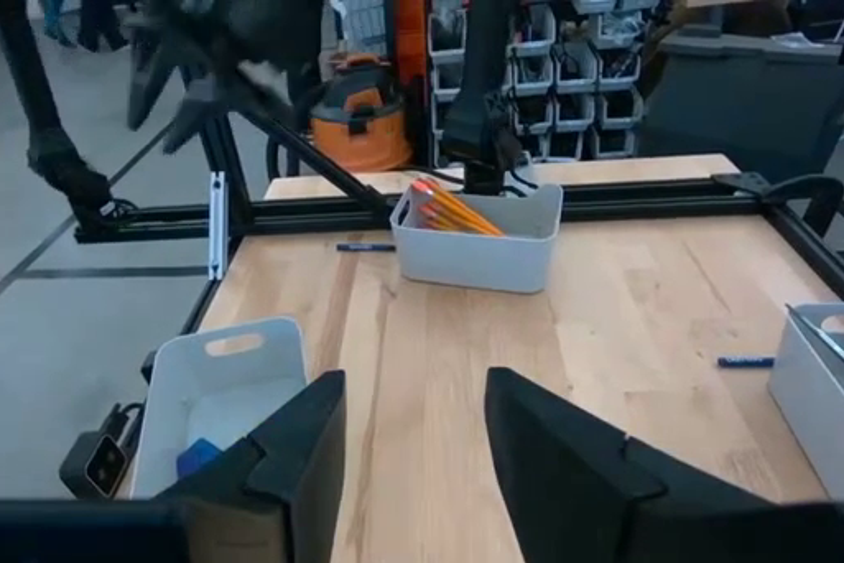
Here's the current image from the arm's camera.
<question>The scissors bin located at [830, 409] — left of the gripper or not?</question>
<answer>no</answer>
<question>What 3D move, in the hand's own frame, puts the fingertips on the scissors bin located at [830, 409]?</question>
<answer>right: 33.8 cm, then down: 16.0 cm, then forward: 24.3 cm</answer>
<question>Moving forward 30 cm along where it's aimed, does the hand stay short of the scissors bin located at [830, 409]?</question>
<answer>no</answer>
